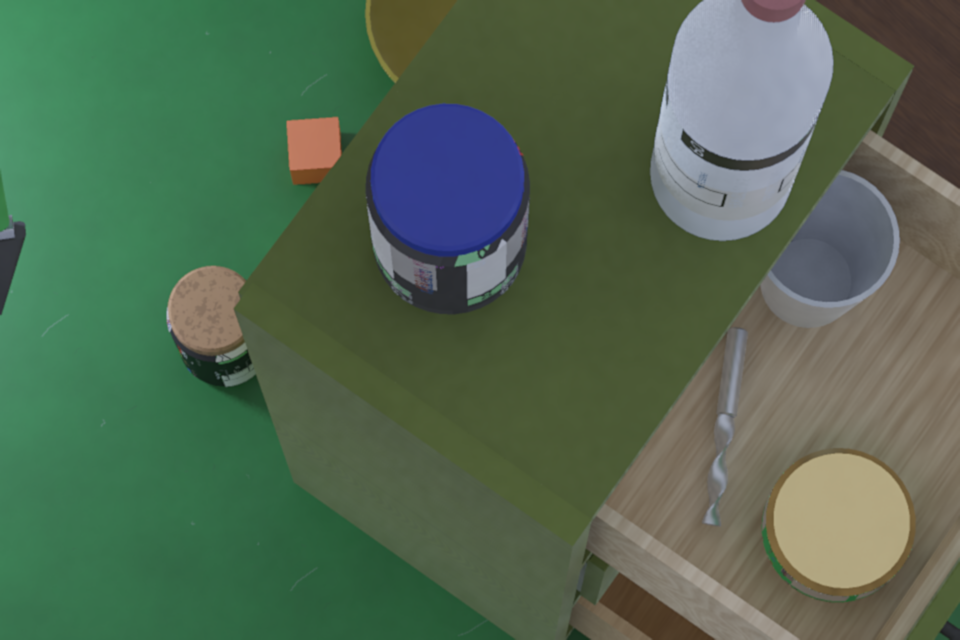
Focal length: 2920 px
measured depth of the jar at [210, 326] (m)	1.96
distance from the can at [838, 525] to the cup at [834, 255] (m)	0.17
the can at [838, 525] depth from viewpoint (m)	1.65
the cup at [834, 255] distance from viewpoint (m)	1.72
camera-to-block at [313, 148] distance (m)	2.06
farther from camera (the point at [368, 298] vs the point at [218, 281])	point at [218, 281]
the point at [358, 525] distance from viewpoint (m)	2.03
